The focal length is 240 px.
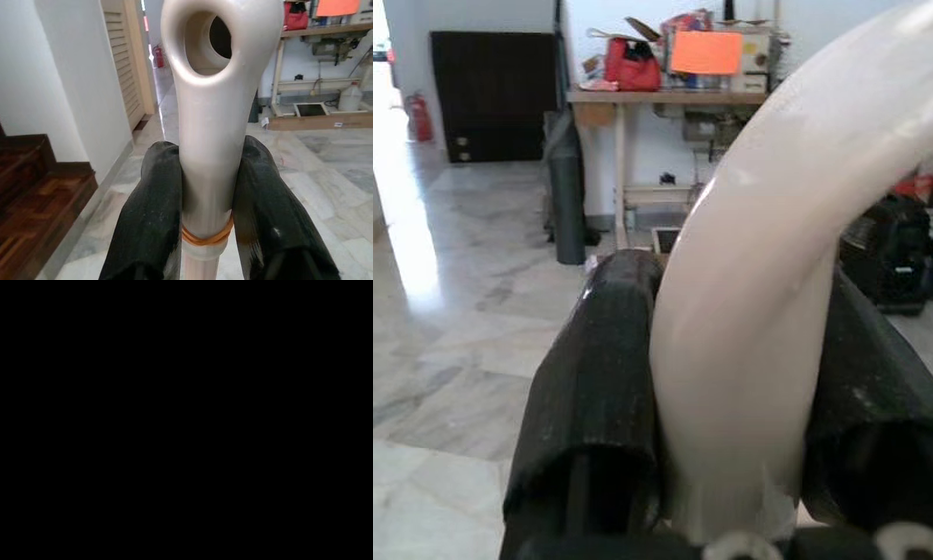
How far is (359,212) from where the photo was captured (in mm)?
1036

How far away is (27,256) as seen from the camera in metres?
0.821

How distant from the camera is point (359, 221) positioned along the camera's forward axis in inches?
39.18

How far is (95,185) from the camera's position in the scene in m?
1.254

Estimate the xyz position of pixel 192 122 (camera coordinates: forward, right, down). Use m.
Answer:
(0.071, 0.001, -0.005)

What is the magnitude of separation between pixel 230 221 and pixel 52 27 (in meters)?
1.183

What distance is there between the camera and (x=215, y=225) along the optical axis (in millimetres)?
92

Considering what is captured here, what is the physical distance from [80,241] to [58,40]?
2.944ft

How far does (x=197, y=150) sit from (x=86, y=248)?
3.813 ft

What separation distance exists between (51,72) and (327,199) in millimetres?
1376

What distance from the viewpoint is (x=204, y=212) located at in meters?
0.085

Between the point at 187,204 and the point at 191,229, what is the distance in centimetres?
1.3

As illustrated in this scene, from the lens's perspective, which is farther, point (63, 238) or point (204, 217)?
point (63, 238)

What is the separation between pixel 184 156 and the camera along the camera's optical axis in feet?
0.249

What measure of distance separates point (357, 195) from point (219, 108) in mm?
1353

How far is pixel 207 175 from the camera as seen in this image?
2.94 inches

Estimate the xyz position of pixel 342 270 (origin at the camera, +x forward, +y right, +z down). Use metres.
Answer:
(0.843, 0.548, 0.466)

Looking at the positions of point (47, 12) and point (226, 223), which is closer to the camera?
point (226, 223)

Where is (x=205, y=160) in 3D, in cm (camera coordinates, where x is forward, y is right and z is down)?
(7.2, 0.5, 0.6)

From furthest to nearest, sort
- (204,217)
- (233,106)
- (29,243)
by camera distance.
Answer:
1. (29,243)
2. (204,217)
3. (233,106)

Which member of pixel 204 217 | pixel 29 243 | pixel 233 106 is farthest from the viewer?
pixel 29 243

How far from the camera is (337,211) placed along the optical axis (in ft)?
3.452

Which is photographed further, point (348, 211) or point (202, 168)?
point (348, 211)
